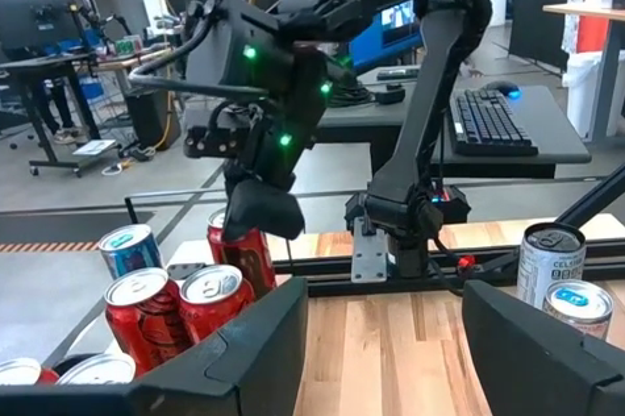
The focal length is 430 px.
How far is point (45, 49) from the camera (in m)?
3.524
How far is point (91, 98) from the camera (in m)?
4.359
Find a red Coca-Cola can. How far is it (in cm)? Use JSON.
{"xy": [142, 295], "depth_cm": 36.8}
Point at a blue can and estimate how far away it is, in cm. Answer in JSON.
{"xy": [128, 246], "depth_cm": 42.8}
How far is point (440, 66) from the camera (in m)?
0.514
